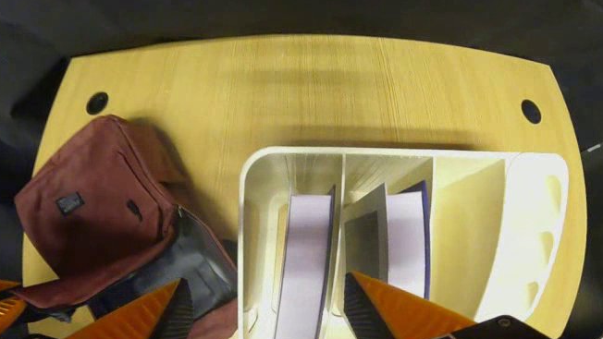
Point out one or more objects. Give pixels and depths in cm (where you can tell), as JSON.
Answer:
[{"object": "pale wood-grain table", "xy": [308, 88], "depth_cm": 46.5}, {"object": "smooth white plastic bookshelf", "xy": [530, 217]}]

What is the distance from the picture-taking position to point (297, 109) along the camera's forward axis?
45.5 cm

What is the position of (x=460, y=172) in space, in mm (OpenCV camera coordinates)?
(175, 5, 293)

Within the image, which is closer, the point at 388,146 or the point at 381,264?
the point at 381,264

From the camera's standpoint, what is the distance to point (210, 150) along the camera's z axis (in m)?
0.439

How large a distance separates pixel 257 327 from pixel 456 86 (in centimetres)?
55.6

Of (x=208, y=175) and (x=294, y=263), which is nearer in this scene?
(x=294, y=263)

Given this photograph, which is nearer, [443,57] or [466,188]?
[466,188]

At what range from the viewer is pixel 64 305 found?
15.4 cm

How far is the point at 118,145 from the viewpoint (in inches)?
12.76

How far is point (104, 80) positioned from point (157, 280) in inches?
17.68

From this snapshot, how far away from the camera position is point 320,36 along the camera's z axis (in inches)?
19.36

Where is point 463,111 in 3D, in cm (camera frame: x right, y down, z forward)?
(28.6, -10.9, 45.2)

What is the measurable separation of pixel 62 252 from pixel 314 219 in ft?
1.277

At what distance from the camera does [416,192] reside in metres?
0.188

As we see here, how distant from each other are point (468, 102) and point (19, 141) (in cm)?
94.7

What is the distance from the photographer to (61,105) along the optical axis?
0.459 meters

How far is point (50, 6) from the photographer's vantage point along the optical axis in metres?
0.257
